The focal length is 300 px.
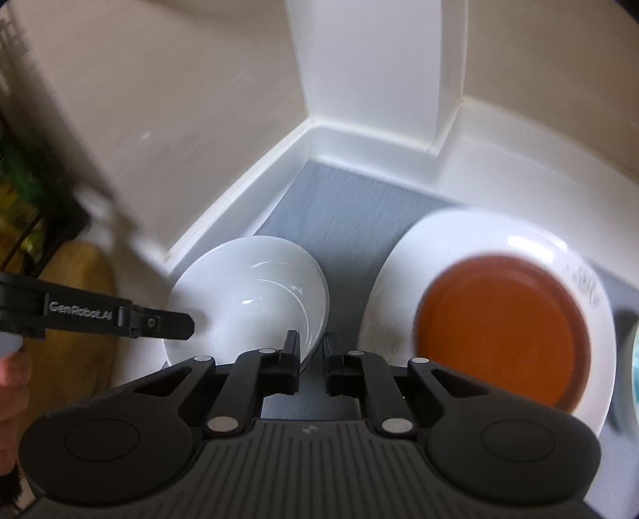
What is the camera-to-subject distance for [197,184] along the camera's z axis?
0.223 metres

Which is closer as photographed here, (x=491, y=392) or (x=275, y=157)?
(x=491, y=392)

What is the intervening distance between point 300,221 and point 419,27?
8.26 inches

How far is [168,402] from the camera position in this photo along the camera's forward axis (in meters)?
0.060

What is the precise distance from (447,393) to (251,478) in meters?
0.052

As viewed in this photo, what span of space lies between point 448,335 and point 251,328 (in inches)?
5.36

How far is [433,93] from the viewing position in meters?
0.214

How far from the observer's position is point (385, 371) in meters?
0.082

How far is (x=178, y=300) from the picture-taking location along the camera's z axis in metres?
0.168

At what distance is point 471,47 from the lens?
244 mm

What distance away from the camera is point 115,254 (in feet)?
1.025

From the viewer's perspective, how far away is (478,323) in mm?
194

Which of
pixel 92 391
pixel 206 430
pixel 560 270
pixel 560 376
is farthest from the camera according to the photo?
pixel 92 391

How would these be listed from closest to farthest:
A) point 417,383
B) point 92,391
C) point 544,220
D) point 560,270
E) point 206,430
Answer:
point 206,430 < point 417,383 < point 560,270 < point 92,391 < point 544,220

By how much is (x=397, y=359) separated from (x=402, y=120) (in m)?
0.219

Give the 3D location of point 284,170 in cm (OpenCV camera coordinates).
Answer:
(-3.3, -10.2, 29.4)

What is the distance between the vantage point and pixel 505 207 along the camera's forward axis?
26.7cm

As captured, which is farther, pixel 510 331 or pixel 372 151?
pixel 372 151

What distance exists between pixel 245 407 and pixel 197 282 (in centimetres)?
12.7

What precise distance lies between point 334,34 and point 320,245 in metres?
0.200

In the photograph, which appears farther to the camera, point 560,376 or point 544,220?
point 544,220

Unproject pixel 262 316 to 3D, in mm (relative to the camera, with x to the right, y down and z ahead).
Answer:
(-33, 30, 179)

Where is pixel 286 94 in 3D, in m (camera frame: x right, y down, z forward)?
(-0.030, -0.176, 0.260)
